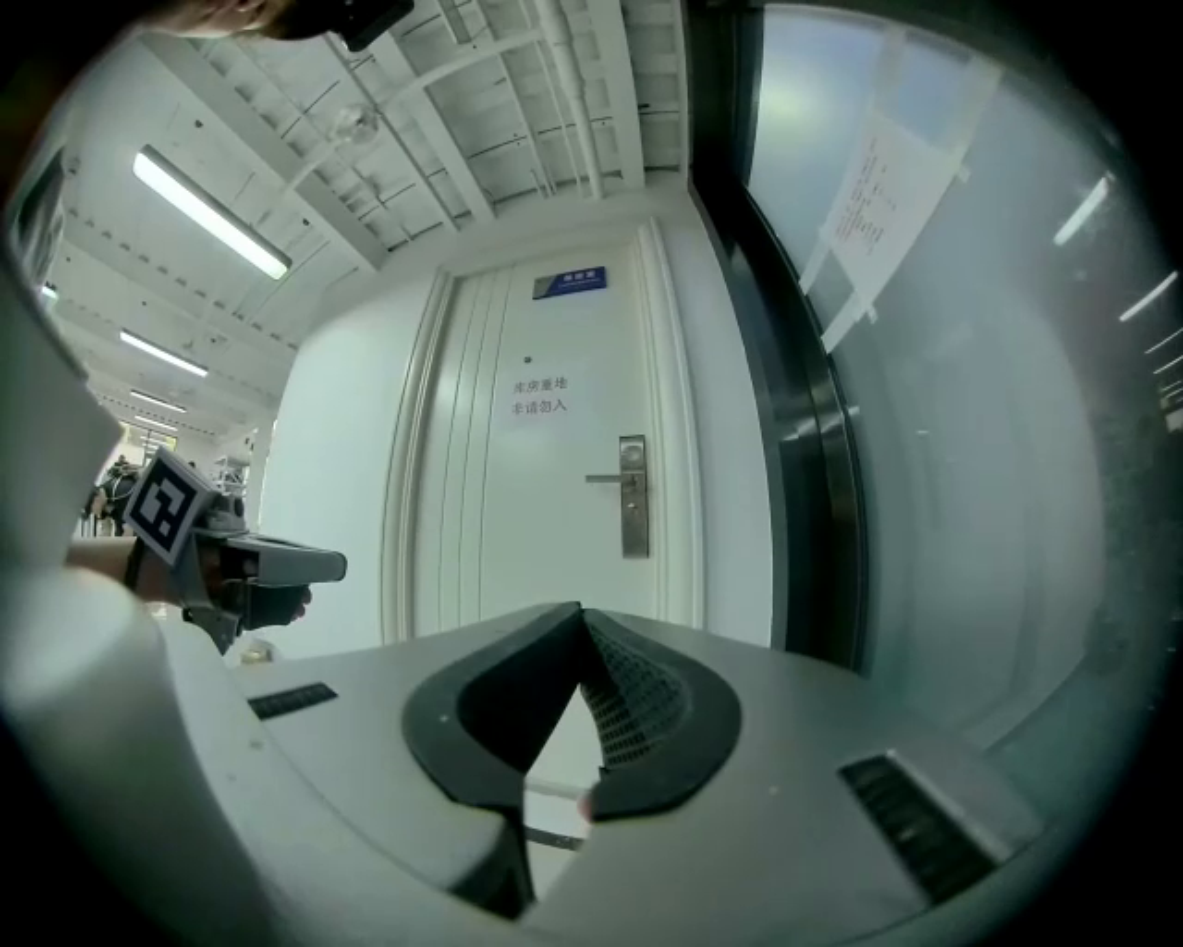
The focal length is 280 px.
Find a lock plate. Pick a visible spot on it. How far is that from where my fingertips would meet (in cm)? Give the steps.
Where the fingertips would meet: at (571, 599), depth ≈ 10.7 cm
Lock plate: at (634, 496), depth ≈ 75.7 cm
Forward = object depth - fingertip depth = 75.7 - 10.7 = 65.0 cm
Right of the fingertips ≈ 13.5 cm
Down from the fingertips ≈ 2.5 cm
Straight-line distance = √(forward² + right² + down²) = √(65.0² + 13.5² + 2.5²) = 66.4 cm
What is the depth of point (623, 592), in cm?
71.1
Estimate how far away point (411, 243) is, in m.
1.307
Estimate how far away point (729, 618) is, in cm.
61.4
